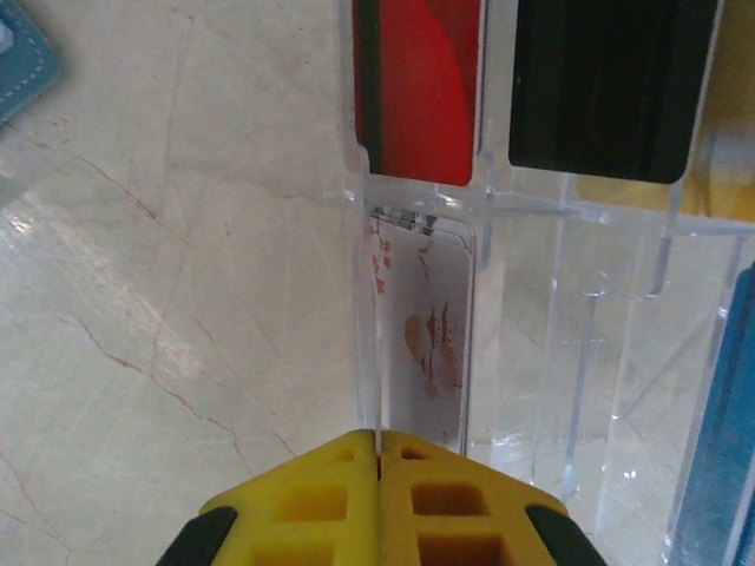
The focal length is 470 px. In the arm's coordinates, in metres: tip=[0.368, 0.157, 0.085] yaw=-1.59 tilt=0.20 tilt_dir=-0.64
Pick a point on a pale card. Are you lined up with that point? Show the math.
Pale card: pixel (425, 331)
Going straight down, the gripper lands at: (353, 326)
Gap right in the picture ≈ 0.015 m
Gap up in the picture ≈ 0.014 m
Picture right, in the arm's axes = (cos(yaw), sin(yaw)) = (cos(-1.59), sin(-1.59)) = (-0.019, -1.000)
Picture up, in the arm's axes = (-sin(yaw), cos(yaw)) = (1.000, -0.019)
Move = gap right × picture right + gap up × picture up = 0.015 × (-0.019, -1.000) + 0.014 × (1.000, -0.019) = (0.014, -0.015) m
Goal = tip + move = (0.368, 0.157) + (0.014, -0.015) = (0.382, 0.142) m
Length of the move = √(0.014² + (-0.015)²) = 0.021 m
Lined up (within 0.02 m)? 0.021 ≥ 0.02, so no
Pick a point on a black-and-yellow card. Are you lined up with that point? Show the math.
Black-and-yellow card: pixel (614, 83)
Going straight down, the gripper lands at: (353, 326)
Gap right in the picture ≈ 0.051 m
Gap up in the picture ≈ 0.072 m
Picture right, in the arm's axes = (cos(yaw), sin(yaw)) = (cos(-1.59), sin(-1.59)) = (-0.019, -1.000)
Picture up, in the arm's axes = (-sin(yaw), cos(yaw)) = (1.000, -0.019)
Move = gap right × picture right + gap up × picture up = 0.051 × (-0.019, -1.000) + 0.072 × (1.000, -0.019) = (0.071, -0.052) m
Goal = tip + move = (0.368, 0.157) + (0.071, -0.052) = (0.439, 0.105) m
Length of the move = √(0.071² + (-0.052)²) = 0.088 m
Lined up (within 0.02 m)? 0.088 ≥ 0.02, so no
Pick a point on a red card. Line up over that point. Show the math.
Red card: pixel (419, 83)
Going straight down, the gripper lands at: (353, 326)
Gap right in the picture ≈ 0.014 m
Gap up in the picture ≈ 0.073 m
Picture right, in the arm's axes = (cos(yaw), sin(yaw)) = (cos(-1.59), sin(-1.59)) = (-0.019, -1.000)
Picture up, in the arm's axes = (-sin(yaw), cos(yaw)) = (1.000, -0.019)
Move = gap right × picture right + gap up × picture up = 0.014 × (-0.019, -1.000) + 0.073 × (1.000, -0.019) = (0.073, -0.015) m
Goal = tip + move = (0.368, 0.157) + (0.073, -0.015) = (0.441, 0.142) m
Length of the move = √(0.073² + (-0.015)²) = 0.075 m
Lined up to begin with (within 0.02 m)? 0.075 ≥ 0.02, so no
